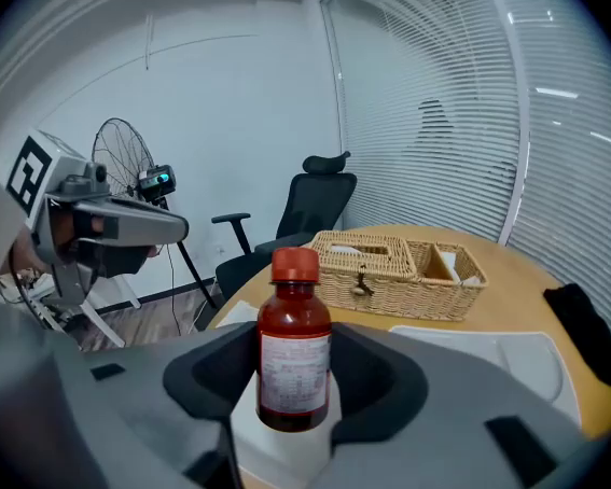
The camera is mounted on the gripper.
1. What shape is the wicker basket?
The wicker basket is roughly rectangular.
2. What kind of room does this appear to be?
It looks like an office or meeting room, with a white wall and windows or glass panels covered by blinds.
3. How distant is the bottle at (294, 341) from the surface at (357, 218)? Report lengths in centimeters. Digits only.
120.8
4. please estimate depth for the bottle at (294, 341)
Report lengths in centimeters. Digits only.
8.6
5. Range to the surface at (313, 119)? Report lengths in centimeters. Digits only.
106.1
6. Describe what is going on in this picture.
A gripper is holding a small reddish-brown bottle with a red cap and a printed label over a wooden table. A wicker basket, a white tray-like item and a dark cloth-like item are on the table. Behind it are a black office chair, a fan-like object with wire ribs, and another gripper device at the left with a hand on it.
